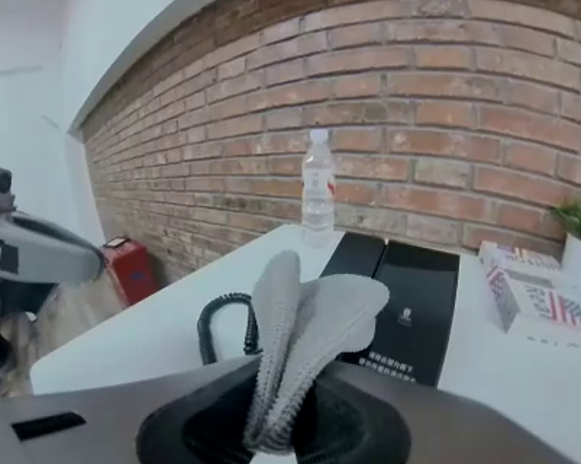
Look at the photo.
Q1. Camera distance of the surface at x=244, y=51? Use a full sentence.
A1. The camera is separated from the surface at x=244, y=51 by 526 millimeters.

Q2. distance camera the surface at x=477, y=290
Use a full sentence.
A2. Judging by eye, the surface at x=477, y=290 is 287 millimeters from the camera.

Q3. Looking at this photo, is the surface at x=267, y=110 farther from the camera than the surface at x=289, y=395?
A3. Yes.

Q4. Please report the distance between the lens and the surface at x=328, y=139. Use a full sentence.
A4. The distance between the lens and the surface at x=328, y=139 is 496 millimeters.

